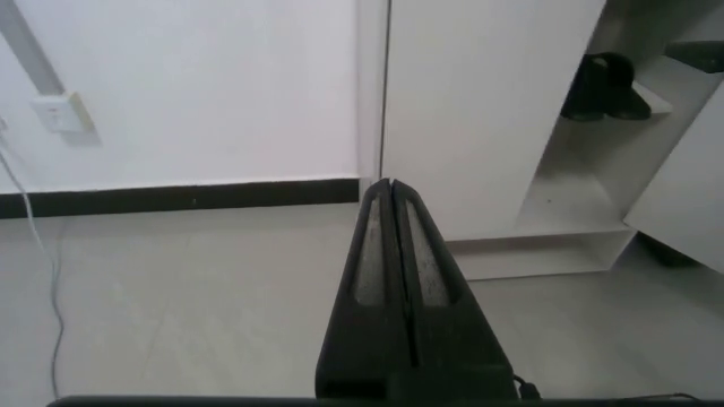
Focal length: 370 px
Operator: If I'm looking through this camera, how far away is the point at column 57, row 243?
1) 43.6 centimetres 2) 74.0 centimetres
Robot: 2) 74.0 centimetres
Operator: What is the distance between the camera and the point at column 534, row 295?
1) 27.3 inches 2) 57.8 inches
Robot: 1) 27.3 inches
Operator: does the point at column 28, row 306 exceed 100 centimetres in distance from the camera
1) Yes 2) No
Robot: 2) No
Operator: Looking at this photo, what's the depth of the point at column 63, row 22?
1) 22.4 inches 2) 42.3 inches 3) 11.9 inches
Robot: 1) 22.4 inches
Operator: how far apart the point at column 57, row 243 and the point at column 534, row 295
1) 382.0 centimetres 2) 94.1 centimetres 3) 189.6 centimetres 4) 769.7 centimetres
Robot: 2) 94.1 centimetres
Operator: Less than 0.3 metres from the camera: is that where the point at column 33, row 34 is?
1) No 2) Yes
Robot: 1) No
